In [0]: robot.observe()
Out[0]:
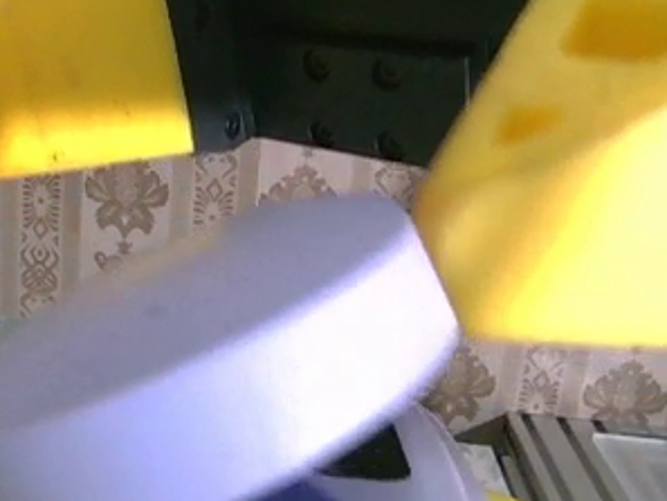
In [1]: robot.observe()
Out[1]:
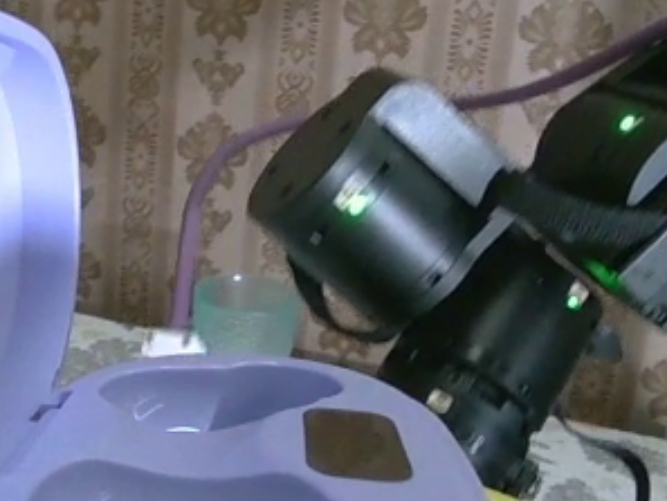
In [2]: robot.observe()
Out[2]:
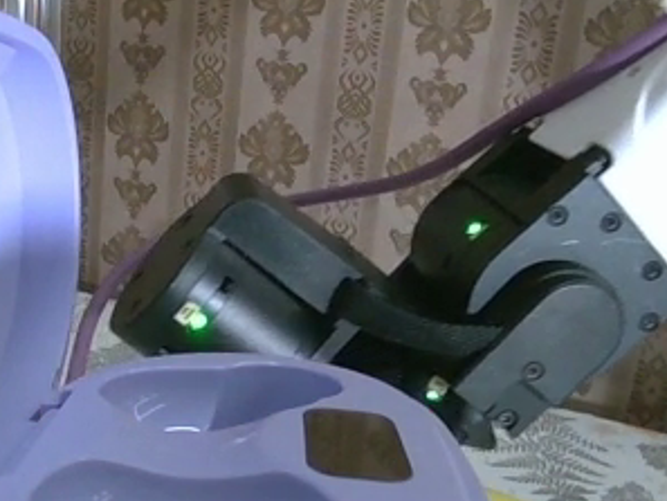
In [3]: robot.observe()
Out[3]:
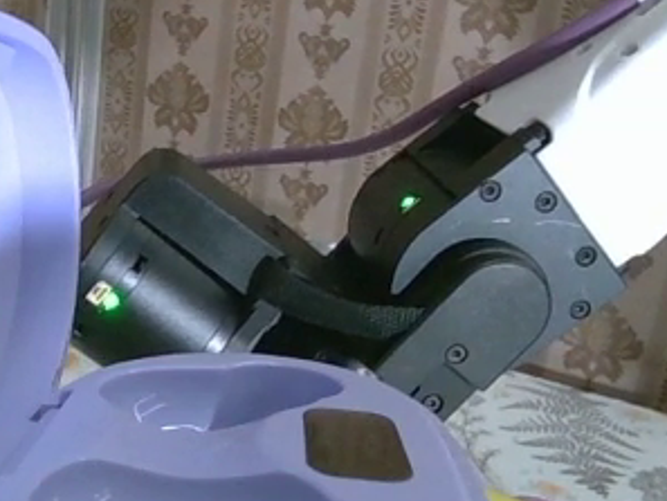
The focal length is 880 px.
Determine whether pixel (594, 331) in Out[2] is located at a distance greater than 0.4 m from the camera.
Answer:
No
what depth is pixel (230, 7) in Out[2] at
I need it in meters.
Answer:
Approx. 0.783 m
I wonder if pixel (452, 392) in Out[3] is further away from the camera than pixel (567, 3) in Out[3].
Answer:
No
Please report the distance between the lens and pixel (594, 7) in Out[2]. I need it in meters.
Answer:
Approx. 0.706 m
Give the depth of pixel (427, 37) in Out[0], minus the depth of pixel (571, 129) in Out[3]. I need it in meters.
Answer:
-0.105 m
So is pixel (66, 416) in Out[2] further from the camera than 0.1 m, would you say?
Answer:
No
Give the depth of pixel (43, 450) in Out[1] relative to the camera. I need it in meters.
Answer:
Approx. 0.067 m
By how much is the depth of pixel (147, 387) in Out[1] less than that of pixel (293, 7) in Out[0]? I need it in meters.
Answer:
0.084 m
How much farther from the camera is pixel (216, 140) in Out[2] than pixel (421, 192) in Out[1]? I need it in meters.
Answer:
0.543 m
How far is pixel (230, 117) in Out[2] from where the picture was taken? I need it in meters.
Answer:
Approx. 0.810 m
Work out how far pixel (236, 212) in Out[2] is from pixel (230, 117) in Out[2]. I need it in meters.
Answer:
Approx. 0.554 m
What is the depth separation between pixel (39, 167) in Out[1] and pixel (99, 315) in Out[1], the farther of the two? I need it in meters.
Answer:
Approx. 0.769 m
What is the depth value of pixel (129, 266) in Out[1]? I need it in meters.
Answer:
Approx. 0.838 m
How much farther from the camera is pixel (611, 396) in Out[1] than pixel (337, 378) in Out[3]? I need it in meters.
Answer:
0.678 m
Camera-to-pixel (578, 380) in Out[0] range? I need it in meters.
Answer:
Approx. 0.754 m
